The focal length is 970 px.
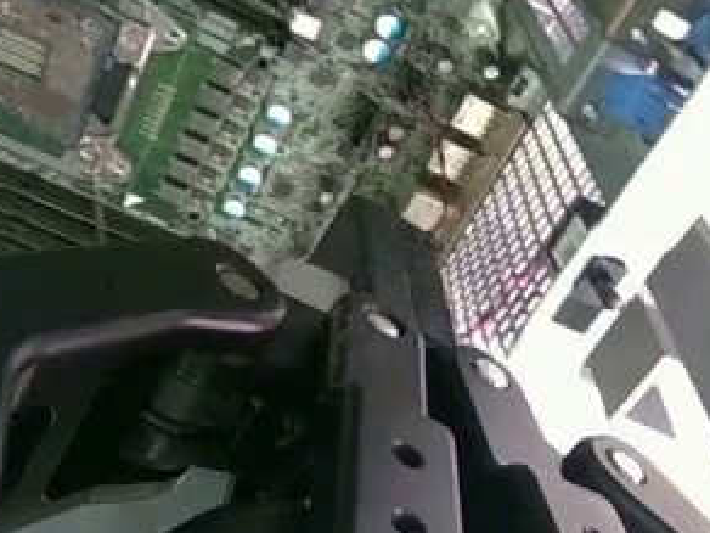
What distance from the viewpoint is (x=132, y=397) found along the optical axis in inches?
4.18

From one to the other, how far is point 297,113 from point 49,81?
3.52 inches

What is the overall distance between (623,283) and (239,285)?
122 mm

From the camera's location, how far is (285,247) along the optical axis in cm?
38.0

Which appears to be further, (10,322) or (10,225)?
(10,225)

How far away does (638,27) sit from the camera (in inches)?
8.85

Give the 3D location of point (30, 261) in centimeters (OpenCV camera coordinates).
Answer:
(-3.4, 0.0, 9.9)

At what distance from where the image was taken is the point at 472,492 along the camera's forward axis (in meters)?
0.11

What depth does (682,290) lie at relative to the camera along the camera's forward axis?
0.35 metres

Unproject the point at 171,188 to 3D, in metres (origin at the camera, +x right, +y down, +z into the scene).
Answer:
(-0.069, -0.029, 0.361)

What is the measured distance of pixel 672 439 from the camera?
44.0cm

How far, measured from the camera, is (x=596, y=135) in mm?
257

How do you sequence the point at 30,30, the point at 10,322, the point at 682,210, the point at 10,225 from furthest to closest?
the point at 10,225 → the point at 30,30 → the point at 682,210 → the point at 10,322

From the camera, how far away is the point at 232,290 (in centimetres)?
11.2

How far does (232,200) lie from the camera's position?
36.1cm

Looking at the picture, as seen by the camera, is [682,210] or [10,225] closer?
[682,210]

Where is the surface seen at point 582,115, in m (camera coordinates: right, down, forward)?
(0.054, -0.036, 0.236)

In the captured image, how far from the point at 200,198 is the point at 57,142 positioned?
0.187 feet

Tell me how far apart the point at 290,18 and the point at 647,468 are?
0.23 meters

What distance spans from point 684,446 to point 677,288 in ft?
0.39

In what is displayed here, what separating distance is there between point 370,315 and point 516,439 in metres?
0.02

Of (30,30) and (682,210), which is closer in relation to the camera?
(682,210)

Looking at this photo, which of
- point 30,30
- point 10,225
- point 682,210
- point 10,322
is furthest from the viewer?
point 10,225
